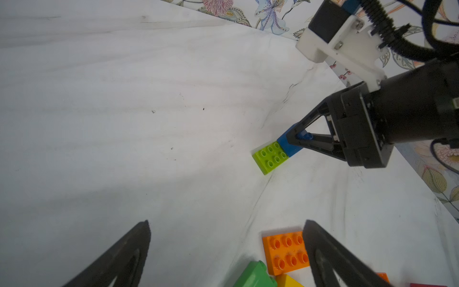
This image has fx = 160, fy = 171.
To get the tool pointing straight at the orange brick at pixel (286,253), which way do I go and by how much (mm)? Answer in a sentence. Aiming the tool tip at the orange brick at pixel (286,253) without moving forward requires 61 millimetres to the right and 88 millimetres down.
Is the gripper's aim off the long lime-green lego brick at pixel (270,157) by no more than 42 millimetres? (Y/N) N
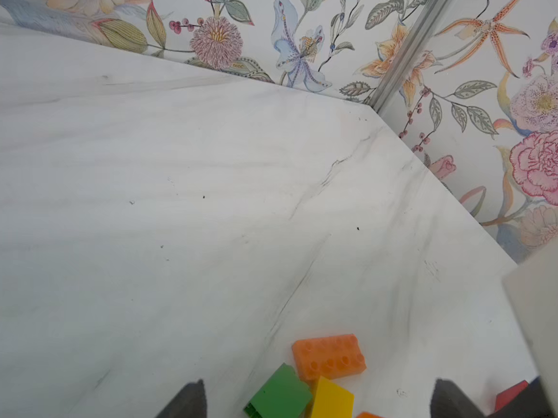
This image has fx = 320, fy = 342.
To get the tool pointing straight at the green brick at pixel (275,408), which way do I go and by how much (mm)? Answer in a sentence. Aiming the tool tip at the green brick at pixel (275,408) without moving forward requires 31 millimetres to the left and 119 millimetres down.
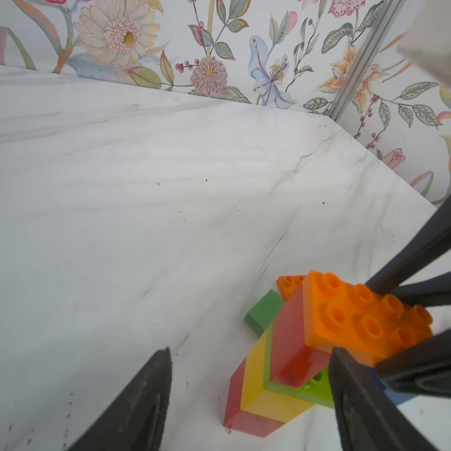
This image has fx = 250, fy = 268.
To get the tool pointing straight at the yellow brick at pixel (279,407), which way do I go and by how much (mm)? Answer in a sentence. Aiming the tool tip at the yellow brick at pixel (279,407) without moving forward requires 15 millimetres to the right and 60 millimetres down.
